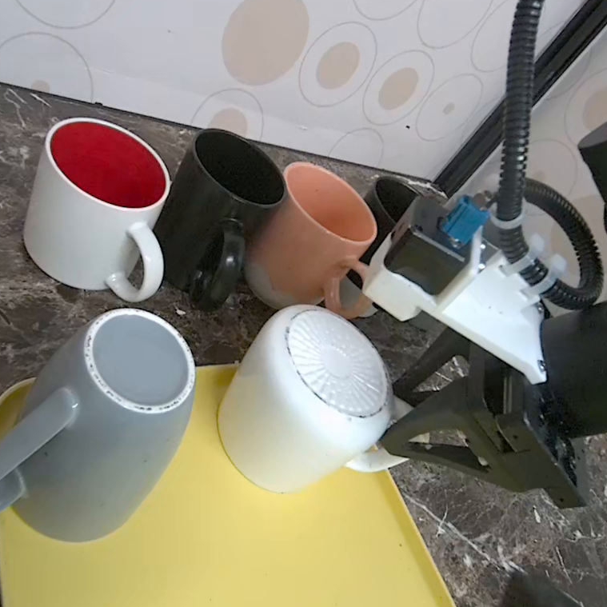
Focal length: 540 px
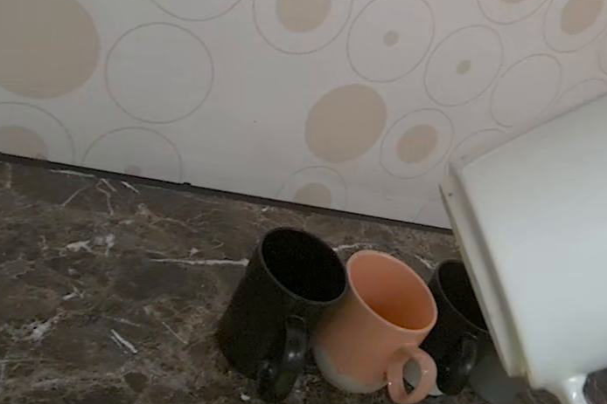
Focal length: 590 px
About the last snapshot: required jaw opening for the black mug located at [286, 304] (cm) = 7.1
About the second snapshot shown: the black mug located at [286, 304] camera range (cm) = 44.6
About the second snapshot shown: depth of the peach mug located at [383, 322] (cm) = 47.4
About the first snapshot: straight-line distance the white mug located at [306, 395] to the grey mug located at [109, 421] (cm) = 12.0
